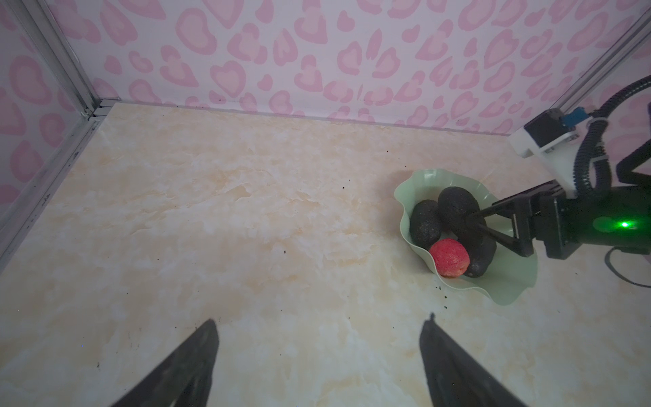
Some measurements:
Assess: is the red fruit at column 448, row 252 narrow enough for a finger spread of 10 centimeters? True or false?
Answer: true
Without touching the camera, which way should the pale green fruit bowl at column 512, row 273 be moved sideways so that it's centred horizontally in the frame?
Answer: left
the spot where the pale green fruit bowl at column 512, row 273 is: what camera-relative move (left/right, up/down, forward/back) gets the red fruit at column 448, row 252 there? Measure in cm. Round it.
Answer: right 10, down 3, forward 1
